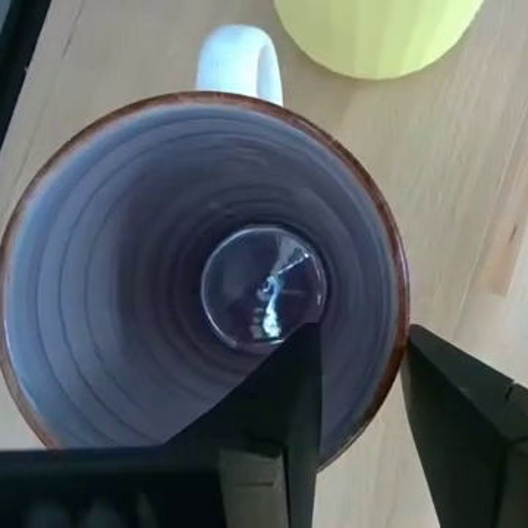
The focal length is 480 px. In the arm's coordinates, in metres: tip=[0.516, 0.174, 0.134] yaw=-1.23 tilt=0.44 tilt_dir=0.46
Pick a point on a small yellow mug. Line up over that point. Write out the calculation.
Small yellow mug: at (373, 38)
Spot straight below the gripper: (362, 319)
Gap right in the image ~ 0.003 m
Gap up in the image ~ 0.104 m
Image right, in the arm's axes = (cos(yaw), sin(yaw)) = (cos(-1.23), sin(-1.23)) = (0.334, -0.942)
Image up, in the arm's axes = (-sin(yaw), cos(yaw)) = (0.942, 0.334)
Move = gap right * image right + gap up * image up = 0.003 * (0.334, -0.942) + 0.104 * (0.942, 0.334) = (0.099, 0.032) m
Goal = tip + move = (0.516, 0.174) + (0.099, 0.032) = (0.615, 0.206) m
Distance to move = sqrt(0.099**2 + 0.032**2) = 0.104 m
Lined up before moving (within 0.02 m)? 0.104 >= 0.02, so no
